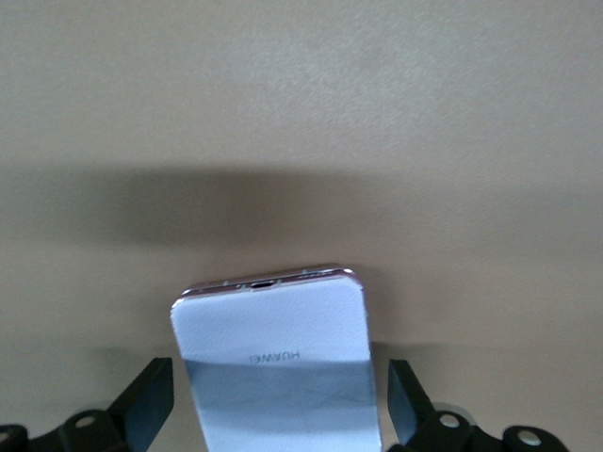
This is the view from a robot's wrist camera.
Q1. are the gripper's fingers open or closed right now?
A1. open, one on each side

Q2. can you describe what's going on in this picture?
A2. a huawei phone is lying back side up on a plain surface, partly cut off by the bottom of the frame. two black gripper fingers sit on either side of it, and soft shadows fall across the scene.

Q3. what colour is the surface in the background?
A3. it's a greyish beige.

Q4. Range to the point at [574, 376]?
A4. Approx. 16 centimeters.

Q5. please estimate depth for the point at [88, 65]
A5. Approx. 12 centimeters.

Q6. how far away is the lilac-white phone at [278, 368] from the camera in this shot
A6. Approx. 14 centimeters.

